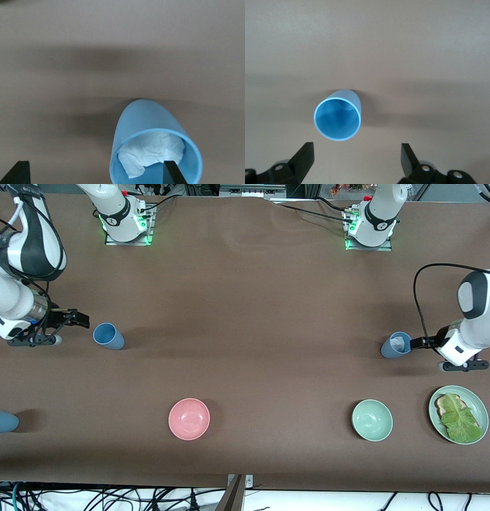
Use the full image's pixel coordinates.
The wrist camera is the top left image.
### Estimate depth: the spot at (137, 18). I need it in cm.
Roughly 25.6cm from the viewpoint.

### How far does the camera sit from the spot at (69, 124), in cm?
Approximately 29.6cm.

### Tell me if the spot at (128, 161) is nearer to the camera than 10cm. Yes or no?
no

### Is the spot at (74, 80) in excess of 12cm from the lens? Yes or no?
yes

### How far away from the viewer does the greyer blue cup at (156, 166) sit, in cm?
Looks like 25.4cm.

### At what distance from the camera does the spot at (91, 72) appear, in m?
Approximately 0.275m.

